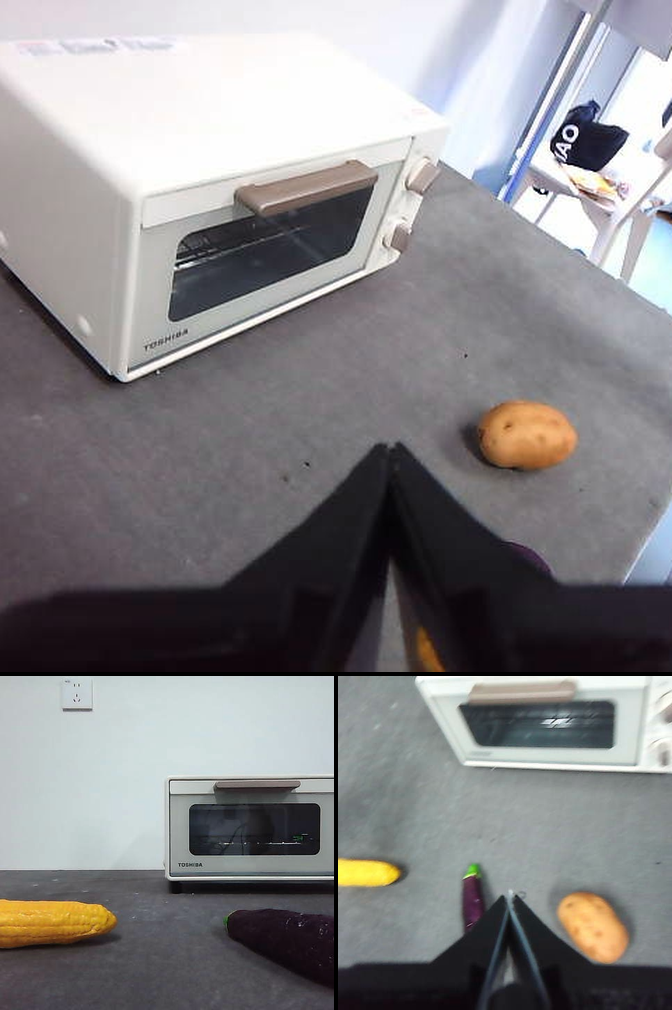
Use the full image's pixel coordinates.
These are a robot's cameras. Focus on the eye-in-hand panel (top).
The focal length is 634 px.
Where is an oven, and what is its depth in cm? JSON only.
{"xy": [212, 181], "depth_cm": 43.0}
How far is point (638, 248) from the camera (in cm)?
226.8
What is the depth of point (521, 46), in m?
1.534
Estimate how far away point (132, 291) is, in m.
0.443
